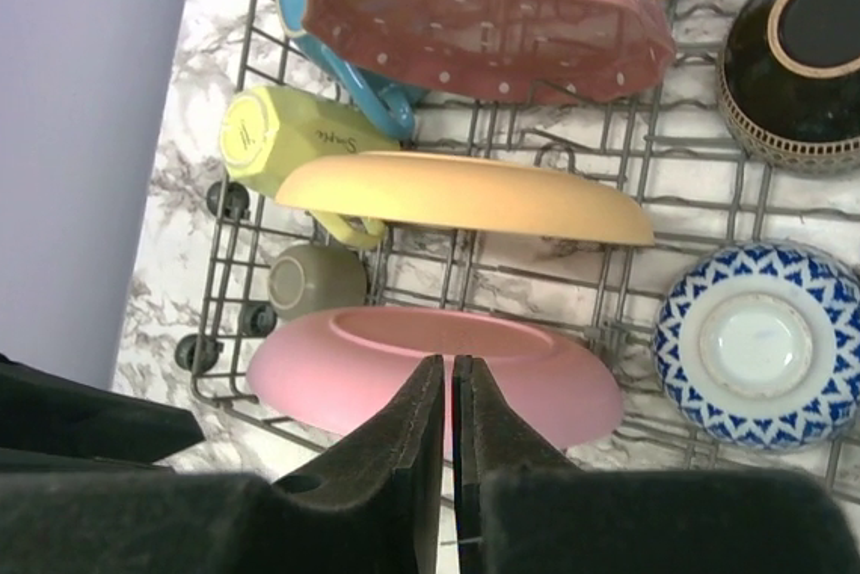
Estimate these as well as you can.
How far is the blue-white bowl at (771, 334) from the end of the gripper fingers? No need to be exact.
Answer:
19 centimetres in a straight line.
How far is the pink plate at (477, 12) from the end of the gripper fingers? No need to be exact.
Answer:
23 centimetres in a straight line.
